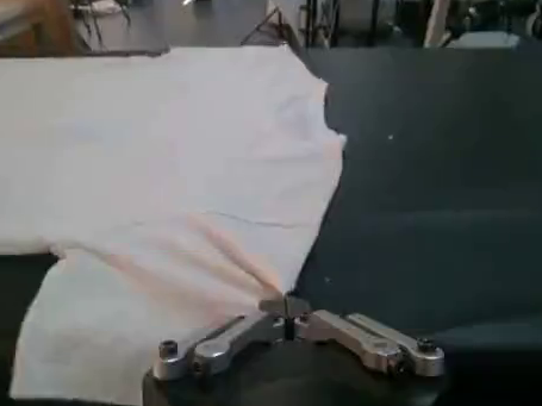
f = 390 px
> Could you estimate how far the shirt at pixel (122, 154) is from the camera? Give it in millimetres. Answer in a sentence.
Along the camera's viewing axis, the shirt at pixel (122, 154) is 425 millimetres out.
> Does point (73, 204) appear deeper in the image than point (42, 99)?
No.
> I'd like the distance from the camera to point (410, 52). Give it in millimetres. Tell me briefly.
The z-distance from the camera to point (410, 52) is 693 millimetres.
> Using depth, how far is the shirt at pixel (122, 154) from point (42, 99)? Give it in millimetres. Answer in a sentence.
A straight line from the shirt at pixel (122, 154) to point (42, 99) would be 225 millimetres long.
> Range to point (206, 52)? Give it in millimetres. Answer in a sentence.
The distance between the camera and point (206, 52) comes out to 699 millimetres.
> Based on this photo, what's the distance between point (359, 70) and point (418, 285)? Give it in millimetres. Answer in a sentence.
Measured in 3D, the distance from point (359, 70) to point (418, 285) is 435 millimetres.
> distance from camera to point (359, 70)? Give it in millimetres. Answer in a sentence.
From where the picture was taken, point (359, 70) is about 622 millimetres away.
